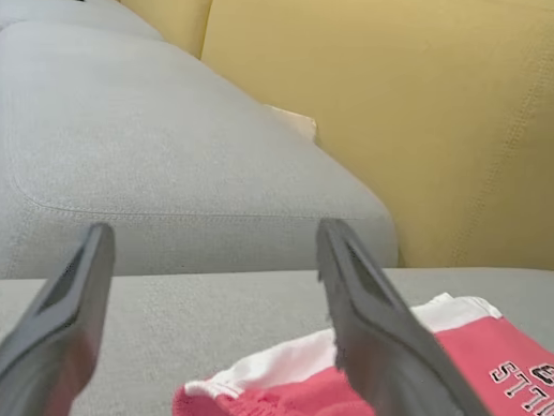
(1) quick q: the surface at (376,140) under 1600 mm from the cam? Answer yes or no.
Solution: yes
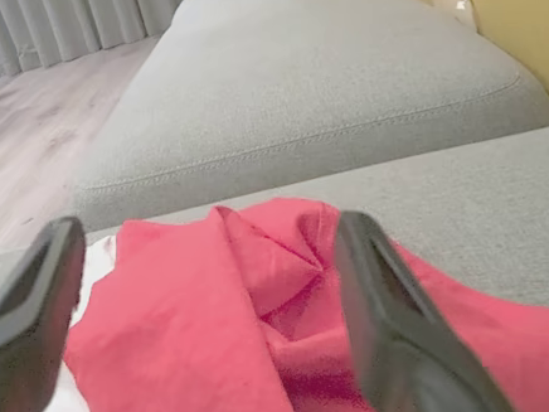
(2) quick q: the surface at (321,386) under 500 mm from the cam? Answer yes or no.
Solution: yes
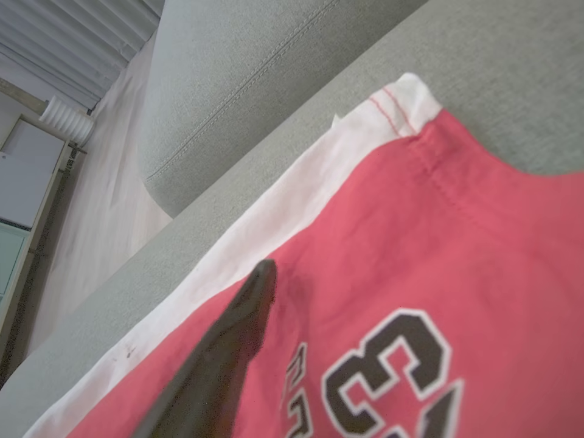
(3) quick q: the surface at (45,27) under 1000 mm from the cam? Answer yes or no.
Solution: no
